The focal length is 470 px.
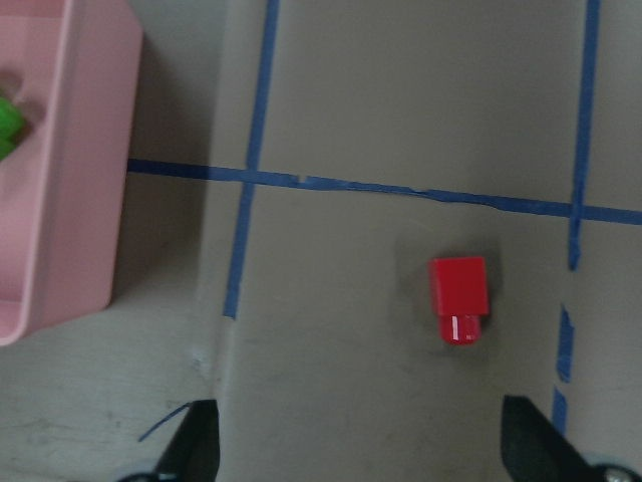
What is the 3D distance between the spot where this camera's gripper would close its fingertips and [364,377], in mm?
178

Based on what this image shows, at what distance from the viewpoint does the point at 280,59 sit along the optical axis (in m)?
0.350

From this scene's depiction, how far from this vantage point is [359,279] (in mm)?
337

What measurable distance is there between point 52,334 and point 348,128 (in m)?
0.268

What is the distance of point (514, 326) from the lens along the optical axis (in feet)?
1.079

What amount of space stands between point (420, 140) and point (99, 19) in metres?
0.224

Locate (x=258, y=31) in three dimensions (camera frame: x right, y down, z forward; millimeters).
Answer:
(-49, -158, 352)

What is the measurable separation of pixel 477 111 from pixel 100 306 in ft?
0.995

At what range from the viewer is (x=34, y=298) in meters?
0.244

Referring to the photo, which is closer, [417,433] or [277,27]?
[417,433]

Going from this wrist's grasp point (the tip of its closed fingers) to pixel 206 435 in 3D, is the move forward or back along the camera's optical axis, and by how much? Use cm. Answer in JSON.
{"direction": "back", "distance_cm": 2.9}

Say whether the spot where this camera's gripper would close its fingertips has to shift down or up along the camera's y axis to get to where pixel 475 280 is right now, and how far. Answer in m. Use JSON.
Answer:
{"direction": "up", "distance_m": 0.032}

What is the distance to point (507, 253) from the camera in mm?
332

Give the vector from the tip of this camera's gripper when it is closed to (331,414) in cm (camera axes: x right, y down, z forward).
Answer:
(-0.6, 6.6, 17.2)

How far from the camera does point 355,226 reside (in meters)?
0.339

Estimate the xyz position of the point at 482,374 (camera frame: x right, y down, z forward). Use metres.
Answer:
(0.112, 0.094, 0.328)

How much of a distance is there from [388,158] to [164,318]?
0.202m

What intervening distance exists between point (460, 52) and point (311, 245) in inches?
7.06

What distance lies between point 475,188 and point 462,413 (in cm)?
15.9

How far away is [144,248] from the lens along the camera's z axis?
347 mm

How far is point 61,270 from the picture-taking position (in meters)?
0.268

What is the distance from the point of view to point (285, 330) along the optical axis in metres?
0.337

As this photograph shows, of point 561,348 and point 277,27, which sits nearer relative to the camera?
point 561,348

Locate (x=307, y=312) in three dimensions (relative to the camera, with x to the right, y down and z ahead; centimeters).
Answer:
(-1.1, 5.2, 33.7)
